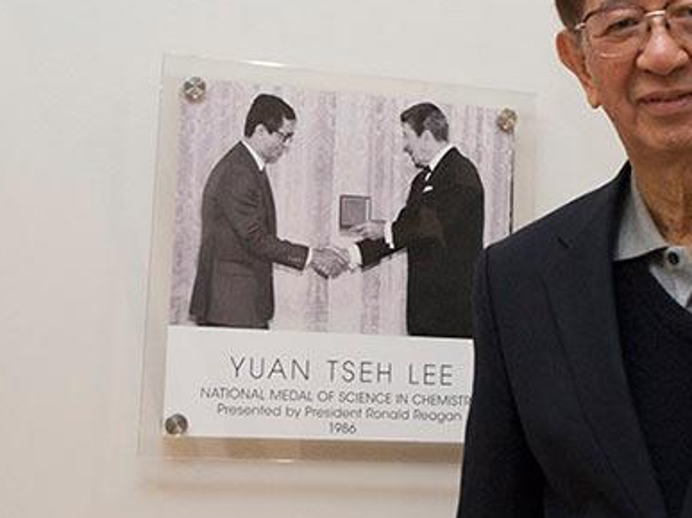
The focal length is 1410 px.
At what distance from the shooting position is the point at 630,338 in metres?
1.38

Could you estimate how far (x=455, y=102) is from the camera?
185 cm

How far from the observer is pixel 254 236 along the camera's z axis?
1795 mm

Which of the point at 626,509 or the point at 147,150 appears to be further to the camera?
the point at 147,150

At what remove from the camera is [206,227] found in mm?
1792

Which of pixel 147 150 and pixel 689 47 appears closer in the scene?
pixel 689 47

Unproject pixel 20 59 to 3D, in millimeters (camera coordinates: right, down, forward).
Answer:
(-393, -244, 1803)

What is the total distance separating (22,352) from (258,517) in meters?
0.34

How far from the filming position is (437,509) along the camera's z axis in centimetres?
179

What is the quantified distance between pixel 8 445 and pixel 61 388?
0.29 feet

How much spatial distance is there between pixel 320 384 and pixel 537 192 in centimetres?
39

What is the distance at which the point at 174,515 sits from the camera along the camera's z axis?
176 centimetres

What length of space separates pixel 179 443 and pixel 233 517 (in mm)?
111

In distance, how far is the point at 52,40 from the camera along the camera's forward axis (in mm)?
1810

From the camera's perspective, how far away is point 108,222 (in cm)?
180

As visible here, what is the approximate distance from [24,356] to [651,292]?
2.56 feet

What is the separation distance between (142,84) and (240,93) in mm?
121

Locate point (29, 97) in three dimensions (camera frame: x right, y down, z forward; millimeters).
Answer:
(-381, -197, 1799)

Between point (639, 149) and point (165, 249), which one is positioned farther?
point (165, 249)

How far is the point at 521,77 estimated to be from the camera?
1878 millimetres

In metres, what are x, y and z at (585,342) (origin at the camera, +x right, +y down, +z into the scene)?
(0.24, 0.08, 1.38)
